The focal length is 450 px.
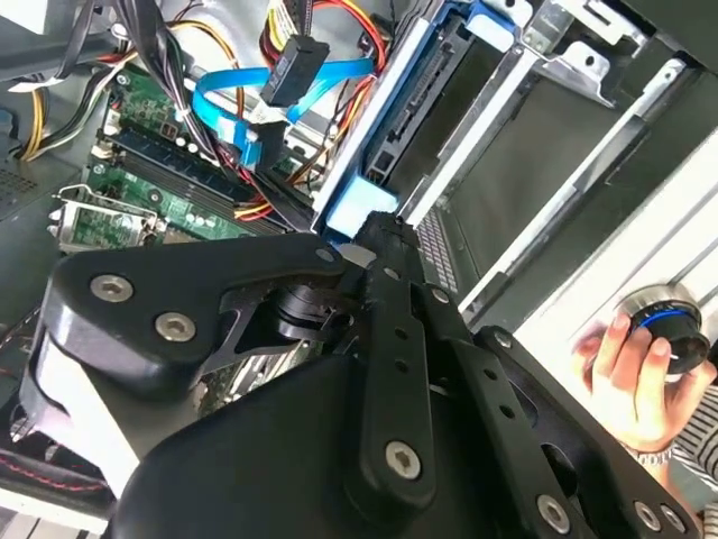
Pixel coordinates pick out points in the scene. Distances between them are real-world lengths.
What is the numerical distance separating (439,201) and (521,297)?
0.17 meters

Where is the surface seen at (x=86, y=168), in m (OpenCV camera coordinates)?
(-0.208, -0.076, 0.340)

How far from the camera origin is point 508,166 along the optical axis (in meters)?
0.28

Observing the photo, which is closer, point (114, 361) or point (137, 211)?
point (114, 361)

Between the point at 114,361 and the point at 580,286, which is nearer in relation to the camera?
the point at 114,361

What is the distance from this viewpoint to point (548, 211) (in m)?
0.18

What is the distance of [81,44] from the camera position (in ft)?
0.73

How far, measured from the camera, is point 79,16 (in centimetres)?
21.4

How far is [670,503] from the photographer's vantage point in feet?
0.28

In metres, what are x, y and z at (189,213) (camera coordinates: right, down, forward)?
(-0.130, -0.041, 0.344)

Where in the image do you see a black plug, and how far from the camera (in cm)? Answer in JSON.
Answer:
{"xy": [297, 62], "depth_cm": 13.8}

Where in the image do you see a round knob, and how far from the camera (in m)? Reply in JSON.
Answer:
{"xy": [673, 326], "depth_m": 0.370}

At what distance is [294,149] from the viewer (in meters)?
0.33

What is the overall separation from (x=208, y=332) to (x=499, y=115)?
0.975 feet

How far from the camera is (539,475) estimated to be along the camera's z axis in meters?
0.07

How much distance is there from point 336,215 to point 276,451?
13.9 cm

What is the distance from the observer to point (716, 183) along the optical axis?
343 millimetres

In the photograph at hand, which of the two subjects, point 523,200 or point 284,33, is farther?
point 523,200
